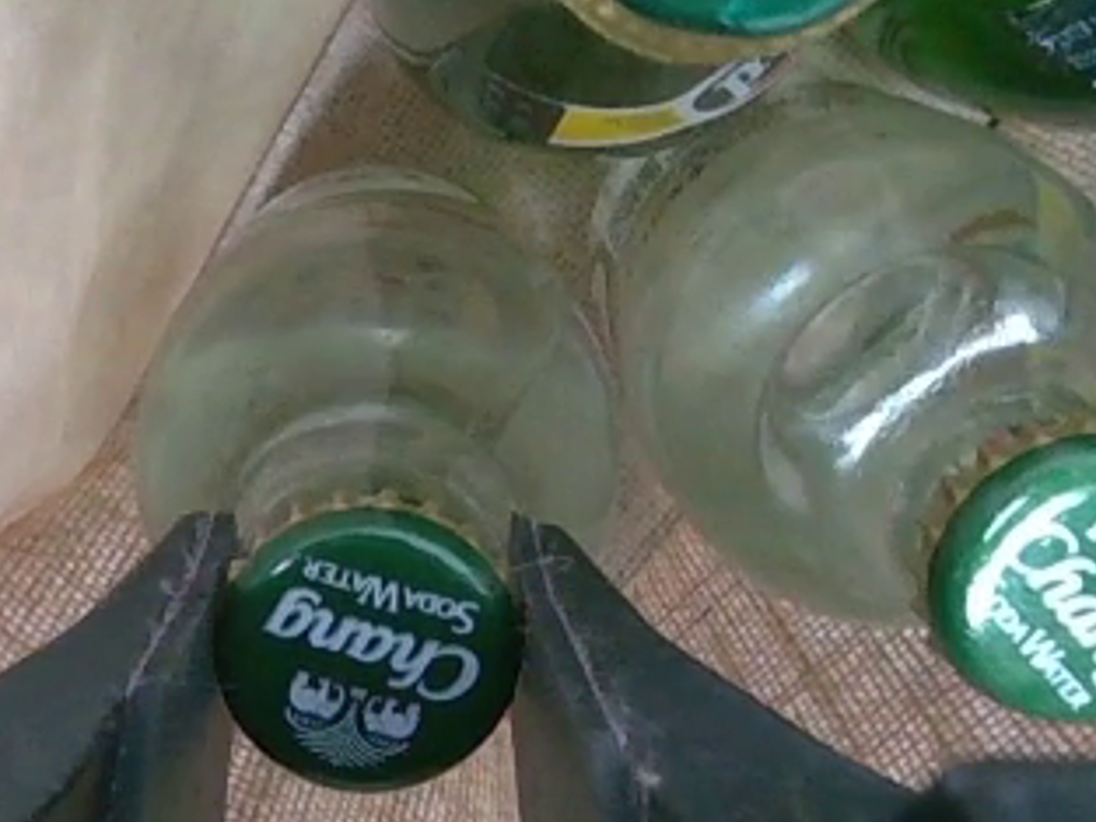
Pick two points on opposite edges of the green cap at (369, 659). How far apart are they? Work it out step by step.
True size ≈ 2.6 cm
Endpoints: (369, 508), (369, 788)
Size in pixels = 788 - 508 = 280 px
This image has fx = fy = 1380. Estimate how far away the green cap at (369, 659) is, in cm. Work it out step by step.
Distance = focal length · true size / size in pixels = 1380 · 2.6 / 280 = 12.8 cm
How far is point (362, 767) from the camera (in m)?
0.122
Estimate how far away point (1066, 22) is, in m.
0.157
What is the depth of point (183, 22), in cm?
18.2
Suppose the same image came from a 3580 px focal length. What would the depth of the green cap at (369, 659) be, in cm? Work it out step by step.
Distance = focal length · true size / size in pixels = 3580 · 2.6 / 280 = 33.2 cm
